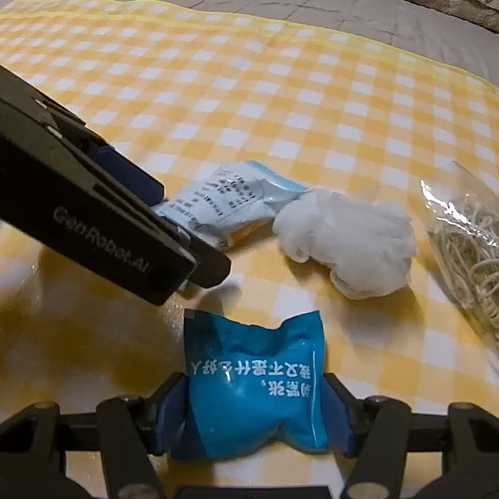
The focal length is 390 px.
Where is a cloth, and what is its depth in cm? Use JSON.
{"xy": [300, 94], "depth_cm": 29.9}
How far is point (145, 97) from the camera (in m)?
0.30
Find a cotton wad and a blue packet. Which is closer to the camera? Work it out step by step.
Cotton wad: at (347, 241), depth ≈ 16.7 cm
Blue packet: at (252, 382), depth ≈ 13.1 cm
Compare the depths: 13.1 < 16.7
Closer: blue packet
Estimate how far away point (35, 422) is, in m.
0.08
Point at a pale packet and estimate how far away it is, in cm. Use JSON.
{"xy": [227, 198], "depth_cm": 20.5}
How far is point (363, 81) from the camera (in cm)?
31.6
